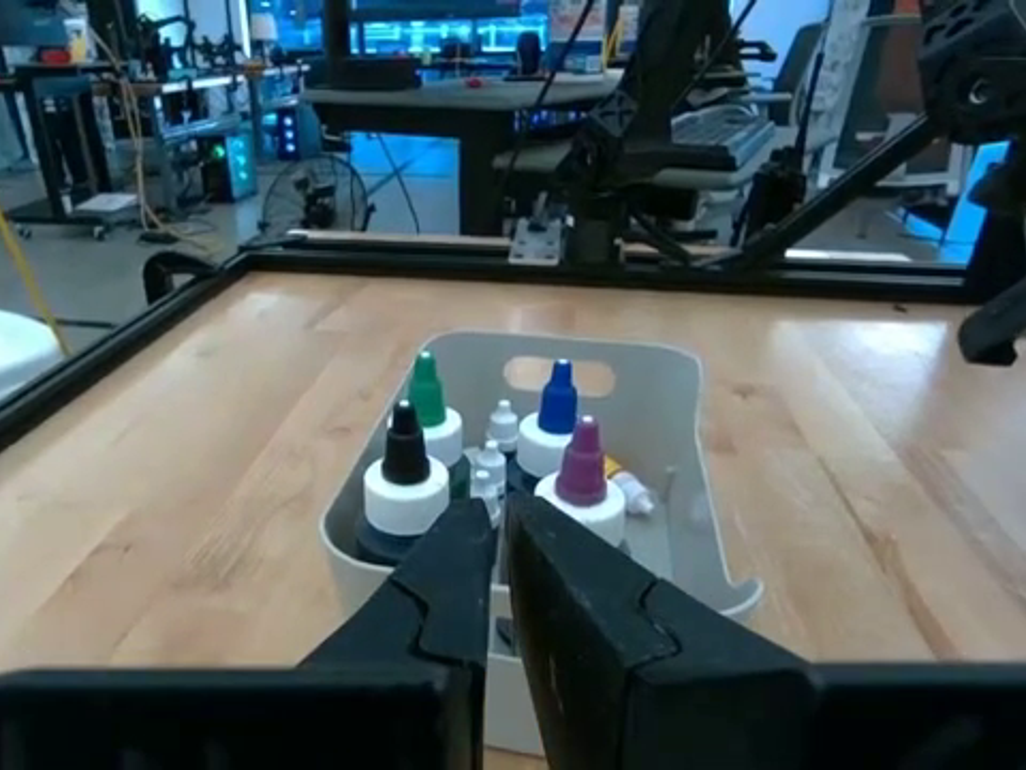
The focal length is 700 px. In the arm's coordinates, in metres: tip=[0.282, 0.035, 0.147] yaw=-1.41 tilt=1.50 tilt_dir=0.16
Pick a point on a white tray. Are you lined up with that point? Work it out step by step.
White tray: at (674, 386)
Where the gripper would land, going straight down: below the image
Gap right in the image: about 0.117 m
Gap up in the image: about 0.235 m
Image right, in the arm's axes = (cos(yaw), sin(yaw)) = (cos(-1.41), sin(-1.41)) = (0.160, -0.987)
Image up, in the arm's axes = (-sin(yaw), cos(yaw)) = (0.987, 0.160)
Move = gap right * image right + gap up * image up = 0.117 * (0.160, -0.987) + 0.235 * (0.987, 0.160) = (0.251, -0.078) m
New position = tip + move = (0.282, 0.035) + (0.251, -0.078) = (0.533, -0.043) m
Length of the move = sqrt(0.251^2 + (-0.078)^2) = 0.263 m
Lined up (within 0.02 m)? 0.263 >= 0.02, so no
